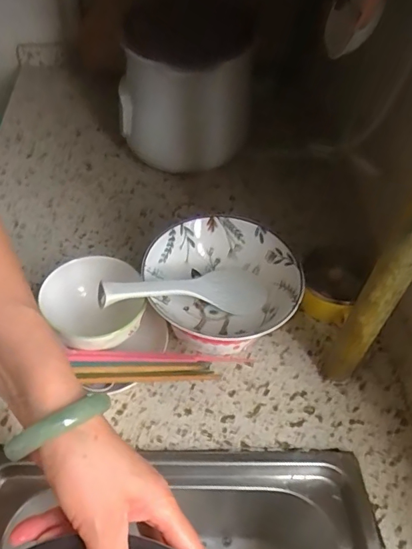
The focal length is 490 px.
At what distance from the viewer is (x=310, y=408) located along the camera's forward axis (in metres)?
0.559

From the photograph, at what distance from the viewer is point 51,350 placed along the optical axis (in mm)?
277

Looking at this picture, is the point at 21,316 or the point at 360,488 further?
the point at 360,488

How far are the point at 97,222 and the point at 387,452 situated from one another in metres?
0.515

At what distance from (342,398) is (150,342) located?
232 mm

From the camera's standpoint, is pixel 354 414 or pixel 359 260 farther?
pixel 359 260

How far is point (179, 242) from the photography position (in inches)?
23.36

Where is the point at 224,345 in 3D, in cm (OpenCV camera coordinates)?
(1.8, 7.9, 53.5)

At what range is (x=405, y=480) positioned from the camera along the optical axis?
51.1 centimetres

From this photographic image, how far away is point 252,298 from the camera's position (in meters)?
0.571

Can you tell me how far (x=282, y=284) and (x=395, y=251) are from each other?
159 mm

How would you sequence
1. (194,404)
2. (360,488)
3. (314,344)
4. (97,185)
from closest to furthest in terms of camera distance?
(360,488) < (194,404) < (314,344) < (97,185)

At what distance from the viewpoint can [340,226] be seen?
780 mm

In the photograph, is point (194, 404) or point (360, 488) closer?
point (360, 488)

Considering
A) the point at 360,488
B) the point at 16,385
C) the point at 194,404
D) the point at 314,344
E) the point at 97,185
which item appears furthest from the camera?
the point at 97,185

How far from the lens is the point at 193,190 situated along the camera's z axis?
2.719ft

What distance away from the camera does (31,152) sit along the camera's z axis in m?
0.871

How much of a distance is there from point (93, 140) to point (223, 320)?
0.505 metres

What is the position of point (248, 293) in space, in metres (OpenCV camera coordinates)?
(0.047, 0.024, 0.576)

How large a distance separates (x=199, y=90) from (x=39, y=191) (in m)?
0.303

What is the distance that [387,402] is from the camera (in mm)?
570

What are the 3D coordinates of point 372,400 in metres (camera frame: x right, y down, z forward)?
(0.188, 0.147, 0.571)

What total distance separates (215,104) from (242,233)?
0.272m
